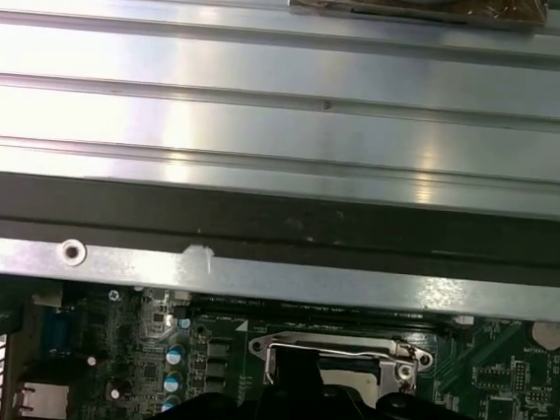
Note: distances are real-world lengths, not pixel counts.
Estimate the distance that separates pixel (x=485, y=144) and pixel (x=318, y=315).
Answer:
0.153m
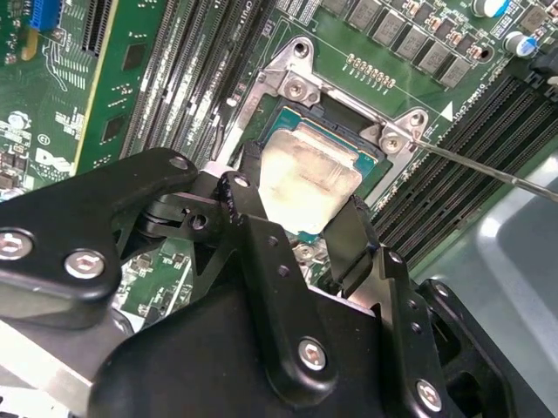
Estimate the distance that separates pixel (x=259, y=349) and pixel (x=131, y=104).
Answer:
0.111m
